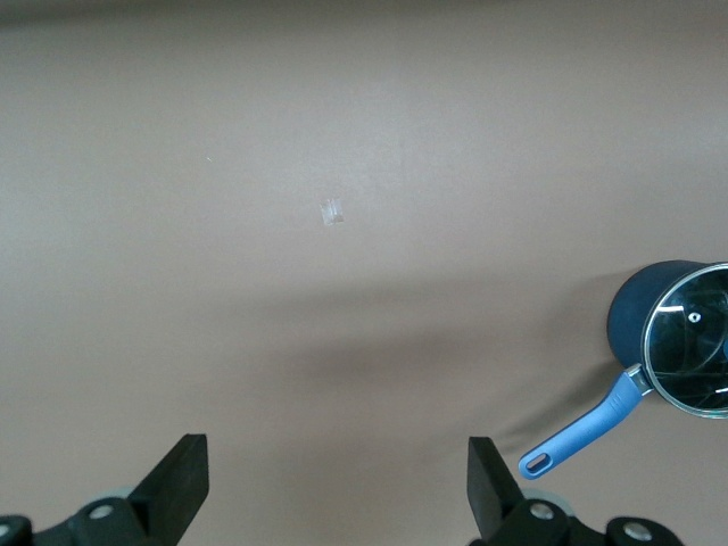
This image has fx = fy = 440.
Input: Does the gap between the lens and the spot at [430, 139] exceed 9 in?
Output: yes
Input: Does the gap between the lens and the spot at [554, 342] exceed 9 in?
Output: yes
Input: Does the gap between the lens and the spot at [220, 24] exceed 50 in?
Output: no
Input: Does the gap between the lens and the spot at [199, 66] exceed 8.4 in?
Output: yes
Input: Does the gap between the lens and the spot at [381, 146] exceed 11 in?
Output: yes
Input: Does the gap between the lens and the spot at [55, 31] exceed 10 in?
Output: yes
